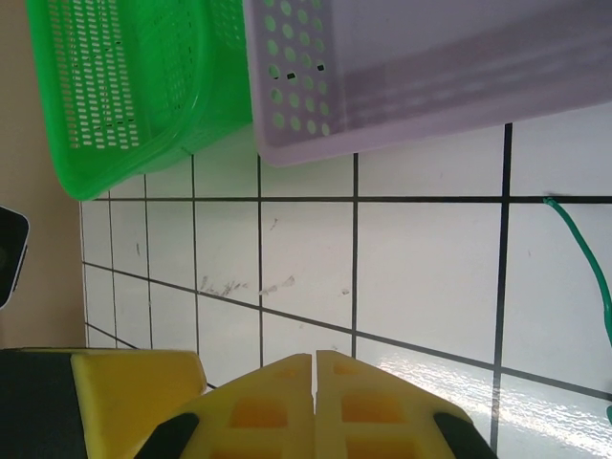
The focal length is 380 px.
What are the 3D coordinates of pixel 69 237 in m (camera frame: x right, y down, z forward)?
(-0.399, 0.007, 0.632)

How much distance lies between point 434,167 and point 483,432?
167mm

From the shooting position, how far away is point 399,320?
0.857 feet

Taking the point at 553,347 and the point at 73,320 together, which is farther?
the point at 73,320

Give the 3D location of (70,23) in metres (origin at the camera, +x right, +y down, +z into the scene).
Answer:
(-0.255, -0.228, 0.406)

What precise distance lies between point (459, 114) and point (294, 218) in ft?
0.604

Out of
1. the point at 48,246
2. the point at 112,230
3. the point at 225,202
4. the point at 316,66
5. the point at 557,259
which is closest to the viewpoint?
the point at 557,259

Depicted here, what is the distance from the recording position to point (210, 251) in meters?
0.388

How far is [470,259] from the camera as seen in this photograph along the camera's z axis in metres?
0.228

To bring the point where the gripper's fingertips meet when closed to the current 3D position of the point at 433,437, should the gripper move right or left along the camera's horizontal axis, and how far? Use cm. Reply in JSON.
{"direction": "right", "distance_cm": 1.7}

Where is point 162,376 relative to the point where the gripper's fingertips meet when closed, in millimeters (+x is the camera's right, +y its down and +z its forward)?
(-50, 13, 32)

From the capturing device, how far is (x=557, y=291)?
0.661 ft

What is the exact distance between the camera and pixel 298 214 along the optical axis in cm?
31.1

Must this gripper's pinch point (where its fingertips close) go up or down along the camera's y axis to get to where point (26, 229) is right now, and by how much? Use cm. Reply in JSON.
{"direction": "up", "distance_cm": 3.6}

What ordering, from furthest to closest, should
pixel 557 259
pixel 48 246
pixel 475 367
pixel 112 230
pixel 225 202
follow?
pixel 48 246 > pixel 112 230 > pixel 225 202 > pixel 475 367 > pixel 557 259

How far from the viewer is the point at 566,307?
0.654ft

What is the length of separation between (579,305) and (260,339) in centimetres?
24.9

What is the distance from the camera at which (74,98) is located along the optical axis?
0.397 m

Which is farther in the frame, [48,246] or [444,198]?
[48,246]

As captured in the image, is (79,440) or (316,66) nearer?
(79,440)

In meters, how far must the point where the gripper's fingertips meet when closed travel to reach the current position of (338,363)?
0.014

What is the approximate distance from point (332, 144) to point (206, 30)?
11.2 cm

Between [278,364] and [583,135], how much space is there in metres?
0.198

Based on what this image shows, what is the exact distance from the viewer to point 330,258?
294mm

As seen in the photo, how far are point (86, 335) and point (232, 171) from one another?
44.9 centimetres

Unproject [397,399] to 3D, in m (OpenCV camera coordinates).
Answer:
(0.017, 0.030, 0.068)

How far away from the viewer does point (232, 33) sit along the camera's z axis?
25.4cm
